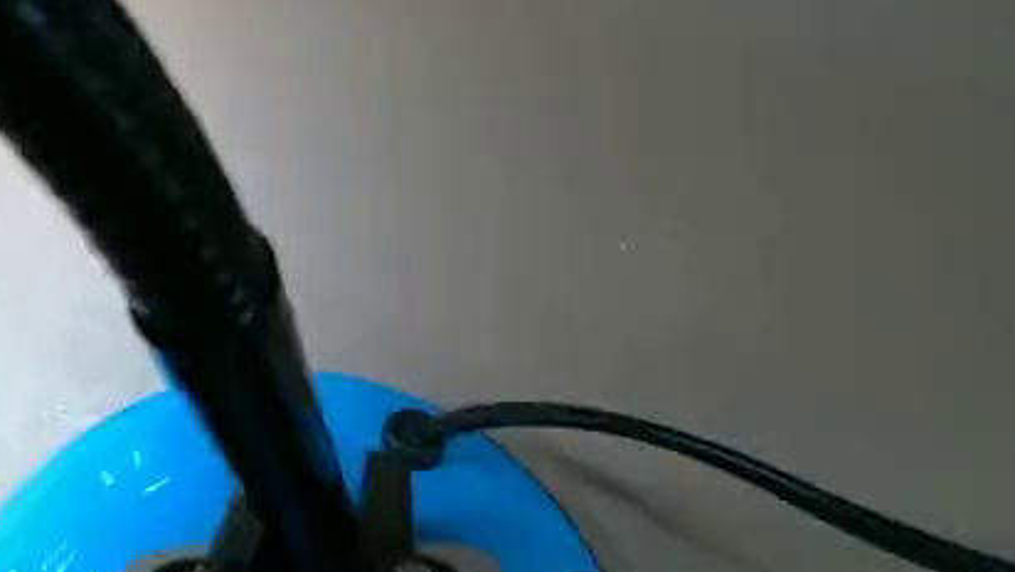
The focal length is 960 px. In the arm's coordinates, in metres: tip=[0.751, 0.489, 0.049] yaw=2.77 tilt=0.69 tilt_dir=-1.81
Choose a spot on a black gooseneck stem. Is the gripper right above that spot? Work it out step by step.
Black gooseneck stem: pixel (87, 181)
Spot straight below the gripper: (332, 493)
Offset right in the image ≈ 0.001 m
Offset up in the image ≈ -0.005 m, ignoring height (the point only appears above the landing spot because of the viewpoint)
Image right, in the arm's axes = (cos(yaw), sin(yaw)) = (cos(2.77), sin(2.77)) = (-0.932, 0.363)
Image up, in the arm's axes = (-sin(yaw), cos(yaw)) = (-0.363, -0.932)
Move = offset right × image right + offset up × image up = 0.001 × (-0.932, 0.363) + (-0.005) × (-0.363, -0.932) = (0.001, 0.005) m
Goal = tip + move = (0.751, 0.489) + (0.001, 0.005) = (0.752, 0.494) m
Distance to move = √(0.001² + 0.005²) = 0.005 m
Lined up (within 0.02 m)? 0.005 < 0.02, so yes
